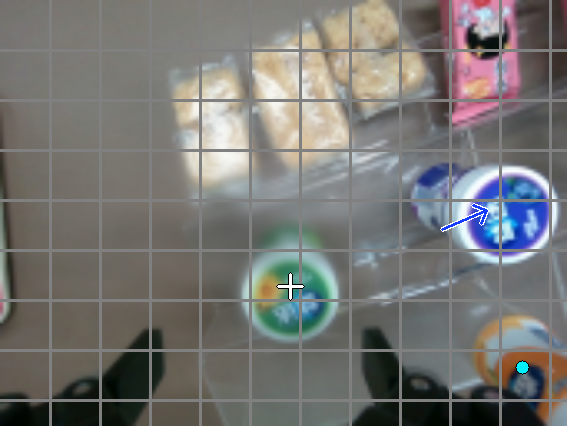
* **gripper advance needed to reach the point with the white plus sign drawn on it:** 38 millimeters
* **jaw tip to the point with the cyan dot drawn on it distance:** 137 millimeters
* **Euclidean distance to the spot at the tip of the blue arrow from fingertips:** 133 millimeters
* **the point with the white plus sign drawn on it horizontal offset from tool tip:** 11 millimeters right
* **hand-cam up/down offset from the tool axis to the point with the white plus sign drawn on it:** 8 millimeters up
